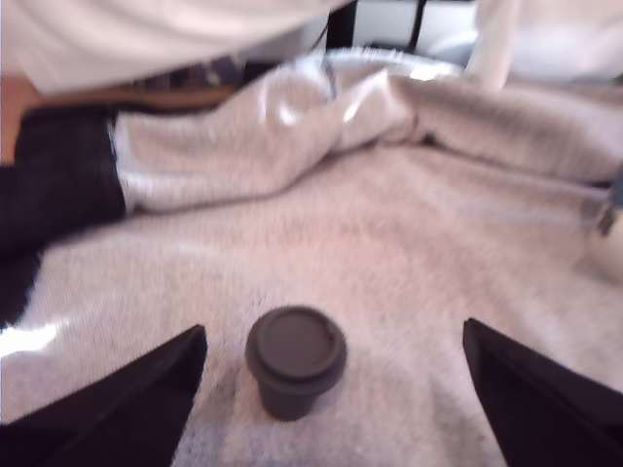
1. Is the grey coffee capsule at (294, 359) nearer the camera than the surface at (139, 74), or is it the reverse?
The grey coffee capsule at (294, 359) is closer to the camera.
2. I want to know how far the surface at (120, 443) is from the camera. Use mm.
Looks like 89 mm.
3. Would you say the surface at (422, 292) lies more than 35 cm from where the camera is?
No.
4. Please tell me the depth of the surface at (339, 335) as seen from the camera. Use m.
About 0.153 m.
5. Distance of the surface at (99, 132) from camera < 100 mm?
No.
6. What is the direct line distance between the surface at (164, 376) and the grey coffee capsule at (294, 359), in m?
Best guess: 0.050 m.
